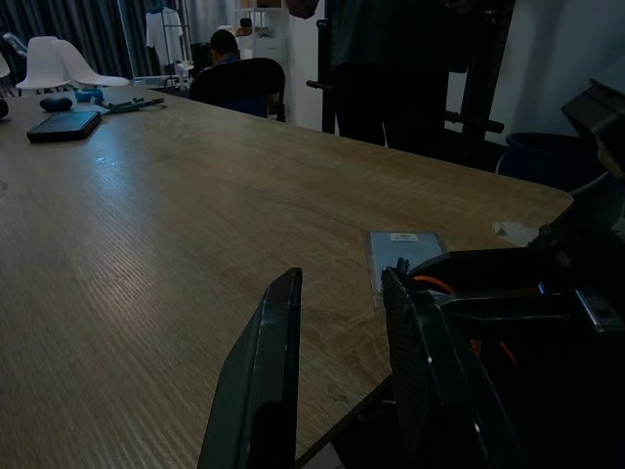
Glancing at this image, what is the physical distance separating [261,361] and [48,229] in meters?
0.353

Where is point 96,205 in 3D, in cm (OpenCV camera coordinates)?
(-21.6, -2.8, 39.1)

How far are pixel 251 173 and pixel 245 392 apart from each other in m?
0.436

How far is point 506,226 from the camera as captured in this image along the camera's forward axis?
1.200 feet

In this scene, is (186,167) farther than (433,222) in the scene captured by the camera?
Yes

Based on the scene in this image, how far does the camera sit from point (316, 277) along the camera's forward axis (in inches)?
11.25

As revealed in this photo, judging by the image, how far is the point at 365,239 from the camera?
13.34 inches

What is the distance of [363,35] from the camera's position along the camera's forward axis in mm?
1029

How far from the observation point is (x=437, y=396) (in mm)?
67

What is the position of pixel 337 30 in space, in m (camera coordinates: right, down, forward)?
(0.066, -0.556, 1.084)

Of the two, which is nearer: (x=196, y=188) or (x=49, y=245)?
(x=49, y=245)

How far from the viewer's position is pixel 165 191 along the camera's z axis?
428 mm

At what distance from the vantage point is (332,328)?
0.239 m

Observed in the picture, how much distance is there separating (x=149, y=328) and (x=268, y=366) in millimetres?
189

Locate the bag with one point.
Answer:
(400, 258)

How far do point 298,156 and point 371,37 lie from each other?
63.9cm

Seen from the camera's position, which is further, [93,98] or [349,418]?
[93,98]

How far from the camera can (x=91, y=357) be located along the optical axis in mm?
213
